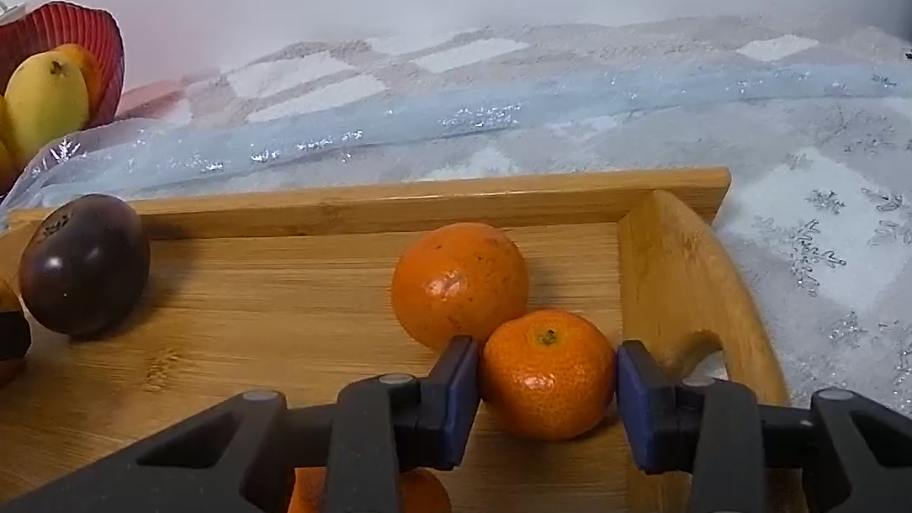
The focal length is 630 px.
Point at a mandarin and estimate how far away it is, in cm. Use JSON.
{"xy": [548, 367], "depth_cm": 15.4}
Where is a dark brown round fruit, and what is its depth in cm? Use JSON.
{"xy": [85, 264], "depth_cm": 19.4}
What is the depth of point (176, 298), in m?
0.227
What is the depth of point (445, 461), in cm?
9.7
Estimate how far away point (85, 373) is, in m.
0.194
